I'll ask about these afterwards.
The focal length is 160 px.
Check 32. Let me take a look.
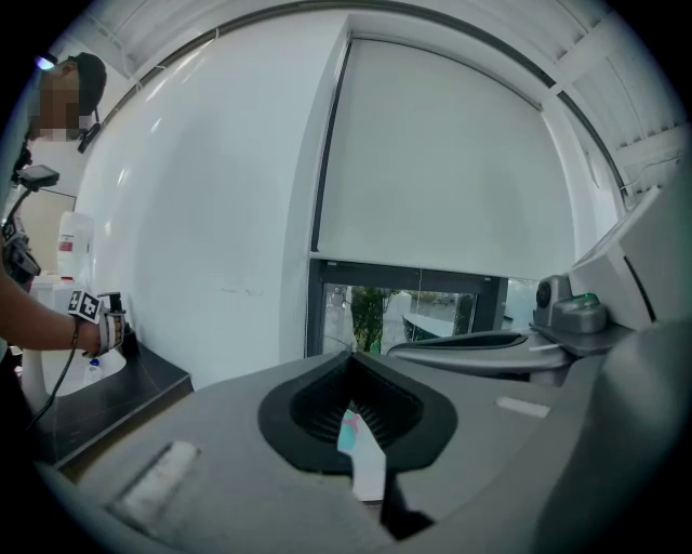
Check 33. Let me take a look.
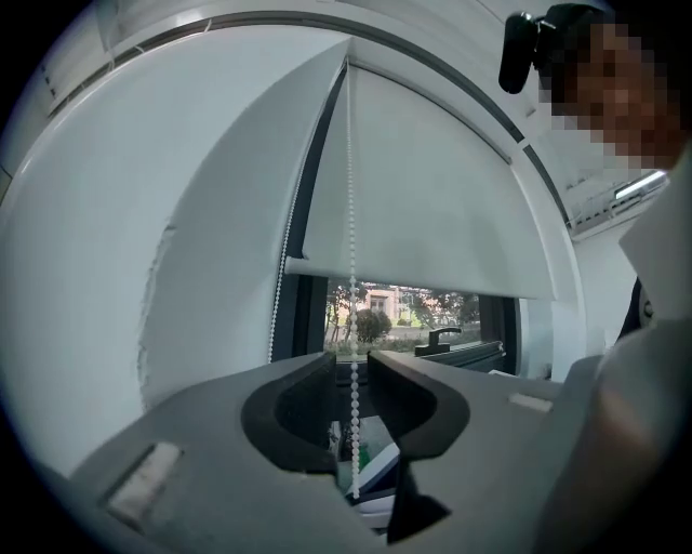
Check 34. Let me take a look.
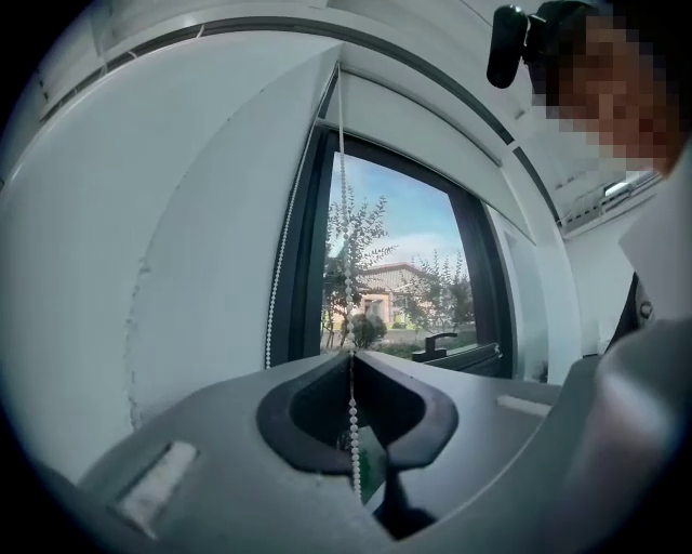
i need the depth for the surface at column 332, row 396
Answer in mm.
Approx. 79 mm

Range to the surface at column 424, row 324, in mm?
Approx. 427 mm

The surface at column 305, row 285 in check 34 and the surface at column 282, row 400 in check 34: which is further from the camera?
The surface at column 305, row 285 in check 34

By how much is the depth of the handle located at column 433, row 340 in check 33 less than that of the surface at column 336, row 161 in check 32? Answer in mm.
74 mm

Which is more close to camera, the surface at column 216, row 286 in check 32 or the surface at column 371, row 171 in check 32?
The surface at column 216, row 286 in check 32

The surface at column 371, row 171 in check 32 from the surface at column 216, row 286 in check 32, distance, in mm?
Approx. 545 mm

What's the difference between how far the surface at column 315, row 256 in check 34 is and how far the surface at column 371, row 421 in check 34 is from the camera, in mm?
Approx. 237 mm

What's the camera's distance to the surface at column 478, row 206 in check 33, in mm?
Approx. 383 mm

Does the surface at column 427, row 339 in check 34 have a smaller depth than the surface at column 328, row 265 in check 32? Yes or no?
Yes

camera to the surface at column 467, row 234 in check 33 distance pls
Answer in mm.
Approx. 333 mm

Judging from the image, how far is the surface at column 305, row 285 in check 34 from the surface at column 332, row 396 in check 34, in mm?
Approx. 233 mm

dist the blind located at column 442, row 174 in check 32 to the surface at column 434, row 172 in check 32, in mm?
Approx. 35 mm

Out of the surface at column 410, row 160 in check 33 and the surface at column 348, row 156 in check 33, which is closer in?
The surface at column 348, row 156 in check 33

